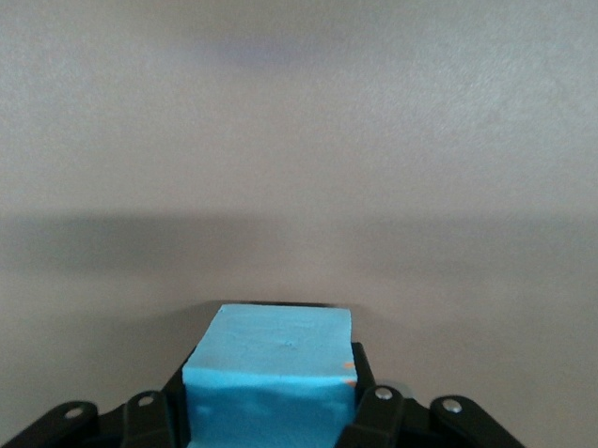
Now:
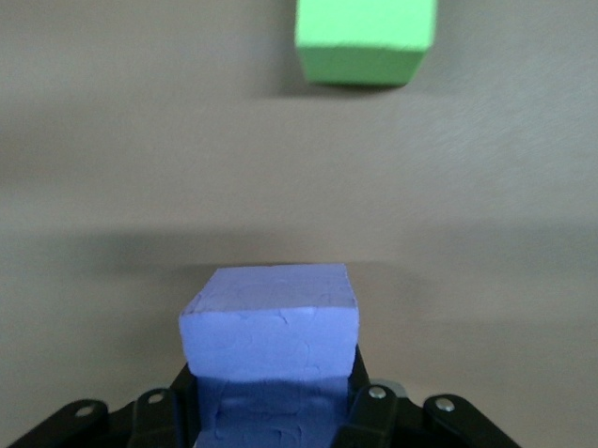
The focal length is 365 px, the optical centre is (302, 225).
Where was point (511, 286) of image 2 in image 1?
[586, 53]
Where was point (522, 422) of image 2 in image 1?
[579, 243]
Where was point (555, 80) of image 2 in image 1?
out of view
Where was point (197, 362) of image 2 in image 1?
moved
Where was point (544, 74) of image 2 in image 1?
out of view
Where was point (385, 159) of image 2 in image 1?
out of view
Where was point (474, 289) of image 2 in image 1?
[536, 57]
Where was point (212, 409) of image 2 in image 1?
moved
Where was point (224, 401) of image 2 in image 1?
moved
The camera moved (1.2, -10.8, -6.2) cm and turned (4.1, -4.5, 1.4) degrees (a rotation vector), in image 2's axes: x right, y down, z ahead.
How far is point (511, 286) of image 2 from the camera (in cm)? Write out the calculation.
In image 1: (586, 53)
Lens distortion: small
Corrected for the turn = (586, 53) rotated by (-4.1, 4.5, -1.4) degrees = (620, 66)
Parallax in y = 66 − 286 = -220 px
Pixels from centre = 66 − 225 = -159 px
Depth = (focal length × move down − pixels from centre × move ahead) ÷ parallax = (365 × (-10.8) − (-159) × (-6.2)) ÷ (-220) = (-3942 − 985.8) ÷ (-220) = -4927.8 ÷ (-220) = 22.4 cm
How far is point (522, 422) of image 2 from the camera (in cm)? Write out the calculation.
In image 1: (579, 243)
Lens distortion: small
Corrected for the turn = (579, 243) rotated by (-4.1, 4.5, -1.4) degrees = (630, 264)
Parallax in y = 264 − 422 = -158 px
Pixels from centre = 264 − 225 = 39 px
Depth = (focal length × move down − pixels from centre × move ahead) ÷ parallax = (365 × (-10.8) − 39 × (-6.2)) ÷ (-158) = (-3942 − (-241.8)) ÷ (-158) = -3700.2 ÷ (-158) = 23.4 cm
